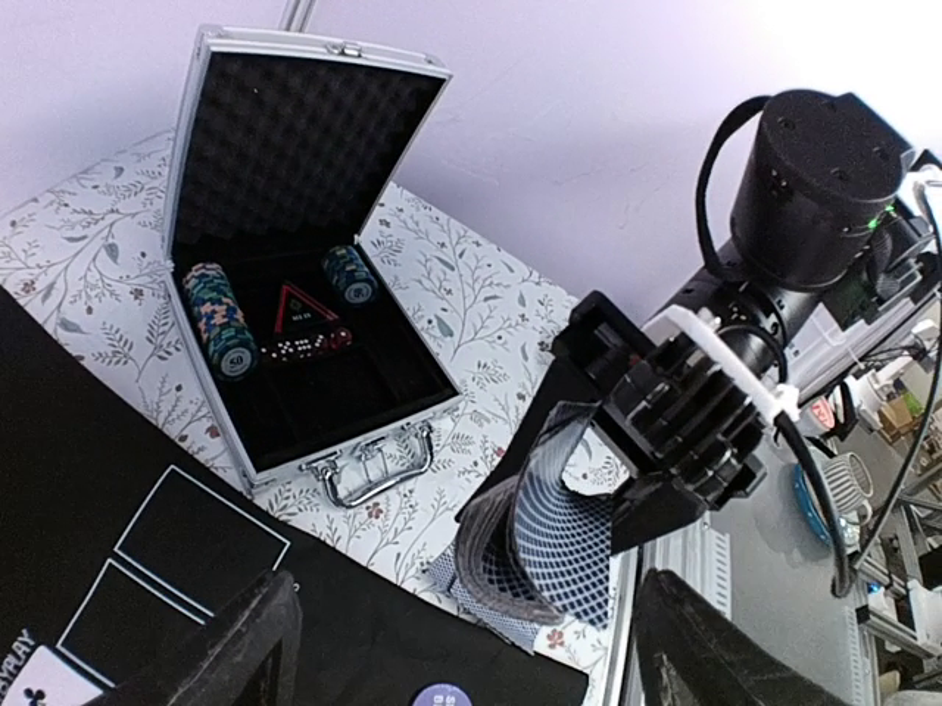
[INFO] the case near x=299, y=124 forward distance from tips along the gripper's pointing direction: 0.324 metres
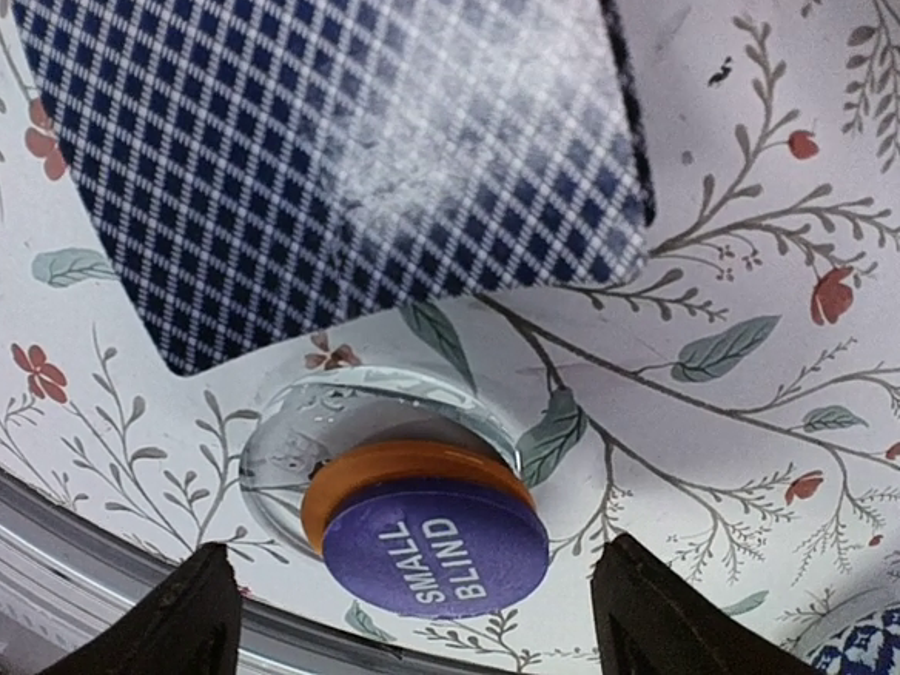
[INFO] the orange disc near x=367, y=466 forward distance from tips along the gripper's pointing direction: 0.010 metres
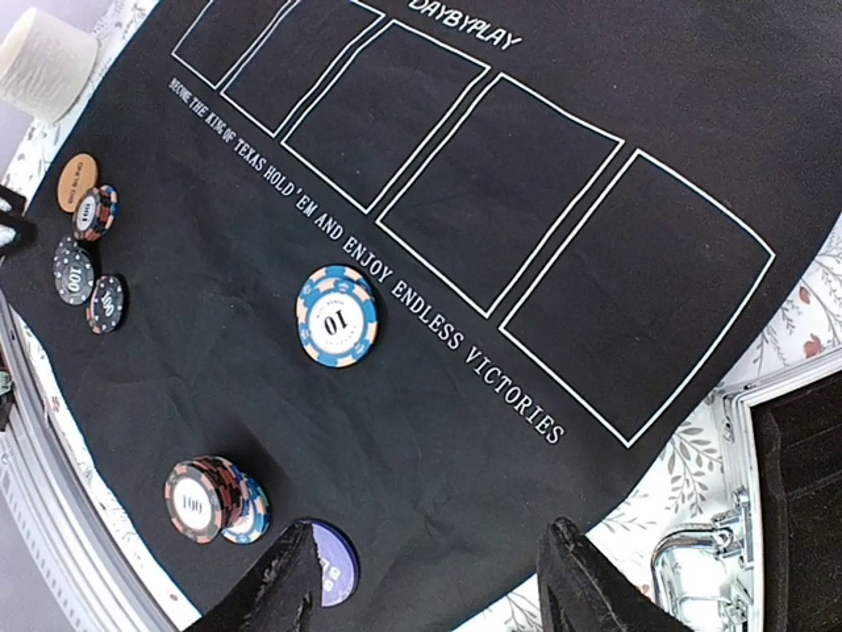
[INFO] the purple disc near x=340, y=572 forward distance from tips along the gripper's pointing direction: 0.057 metres
